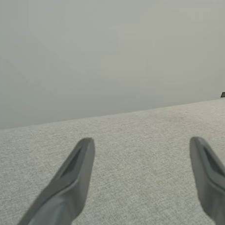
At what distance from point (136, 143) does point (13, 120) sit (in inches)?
12.30

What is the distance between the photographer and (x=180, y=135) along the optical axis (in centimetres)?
29.5

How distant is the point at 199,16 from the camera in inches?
22.58

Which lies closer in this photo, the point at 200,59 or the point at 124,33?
the point at 124,33

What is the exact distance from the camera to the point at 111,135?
0.265m

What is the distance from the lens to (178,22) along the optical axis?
556 mm

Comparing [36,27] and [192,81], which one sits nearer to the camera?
[36,27]

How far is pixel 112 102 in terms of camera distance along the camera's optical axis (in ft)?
1.868

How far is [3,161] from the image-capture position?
0.195 m

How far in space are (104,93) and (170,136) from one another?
0.286 meters

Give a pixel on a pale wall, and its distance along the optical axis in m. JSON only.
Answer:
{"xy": [14, 34], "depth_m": 0.416}

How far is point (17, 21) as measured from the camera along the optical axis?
408 millimetres

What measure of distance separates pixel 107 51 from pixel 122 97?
0.389ft

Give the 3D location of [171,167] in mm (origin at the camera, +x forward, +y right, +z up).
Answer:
(222, 56, -52)

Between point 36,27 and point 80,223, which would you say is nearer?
point 80,223

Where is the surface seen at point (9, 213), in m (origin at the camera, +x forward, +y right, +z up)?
(0.150, -0.064, -0.064)

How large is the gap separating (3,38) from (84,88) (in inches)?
6.87

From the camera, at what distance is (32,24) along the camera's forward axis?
0.420 metres
